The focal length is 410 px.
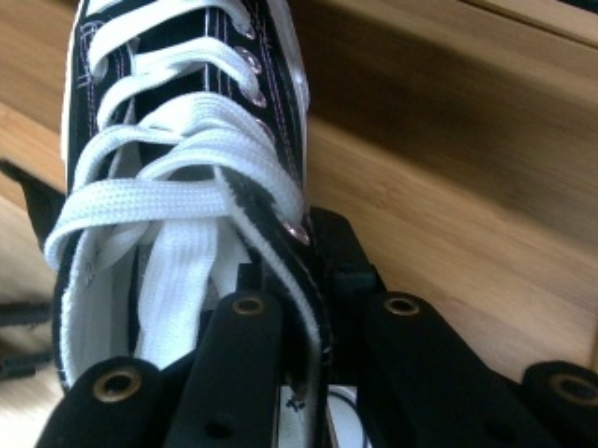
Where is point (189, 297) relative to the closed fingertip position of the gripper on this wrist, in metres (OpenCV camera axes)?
(-0.024, 0.009, -0.019)

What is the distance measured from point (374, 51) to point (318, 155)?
7.3 cm

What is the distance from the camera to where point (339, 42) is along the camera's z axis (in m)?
0.215

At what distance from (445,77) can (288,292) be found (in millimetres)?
172

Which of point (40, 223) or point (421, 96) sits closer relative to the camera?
point (421, 96)

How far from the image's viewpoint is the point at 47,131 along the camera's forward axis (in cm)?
17.2

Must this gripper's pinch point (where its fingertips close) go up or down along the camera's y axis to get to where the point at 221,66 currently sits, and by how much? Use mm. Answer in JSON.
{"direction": "up", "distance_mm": 50}

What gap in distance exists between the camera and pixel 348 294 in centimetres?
8.2

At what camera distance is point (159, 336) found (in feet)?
0.309

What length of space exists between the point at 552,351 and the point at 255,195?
0.133 metres

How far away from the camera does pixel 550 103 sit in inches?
8.13

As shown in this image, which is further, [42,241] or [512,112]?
[42,241]

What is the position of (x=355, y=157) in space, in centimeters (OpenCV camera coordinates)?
(2.5, -3.0, 18.5)

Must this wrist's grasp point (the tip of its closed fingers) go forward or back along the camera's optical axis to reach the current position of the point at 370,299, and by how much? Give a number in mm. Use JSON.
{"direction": "back", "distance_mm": 34}

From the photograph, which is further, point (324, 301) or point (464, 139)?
point (464, 139)

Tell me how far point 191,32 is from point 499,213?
141mm

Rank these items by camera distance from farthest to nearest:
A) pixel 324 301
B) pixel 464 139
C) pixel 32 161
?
pixel 464 139, pixel 32 161, pixel 324 301

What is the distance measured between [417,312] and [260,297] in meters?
0.029

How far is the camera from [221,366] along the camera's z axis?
5.9 centimetres

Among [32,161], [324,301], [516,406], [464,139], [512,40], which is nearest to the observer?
[516,406]

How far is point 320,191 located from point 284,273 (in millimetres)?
99

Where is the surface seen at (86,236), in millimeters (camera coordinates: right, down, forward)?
(-46, 3, 84)

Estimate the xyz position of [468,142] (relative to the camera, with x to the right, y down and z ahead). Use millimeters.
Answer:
(77, -37, 193)

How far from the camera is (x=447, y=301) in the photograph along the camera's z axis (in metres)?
0.160

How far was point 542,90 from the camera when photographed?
21.0 cm

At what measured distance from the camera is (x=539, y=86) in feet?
0.691

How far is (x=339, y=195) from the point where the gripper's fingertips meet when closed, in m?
0.069
